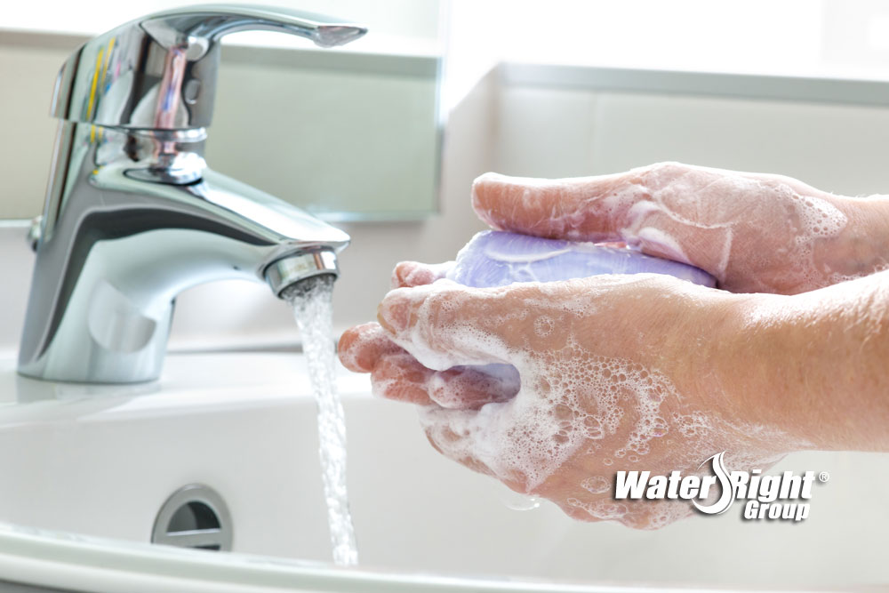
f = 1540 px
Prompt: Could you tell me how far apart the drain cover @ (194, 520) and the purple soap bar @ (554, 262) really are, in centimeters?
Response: 19.4

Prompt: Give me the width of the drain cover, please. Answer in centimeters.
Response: 2.9

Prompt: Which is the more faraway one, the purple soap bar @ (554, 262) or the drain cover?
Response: drain cover

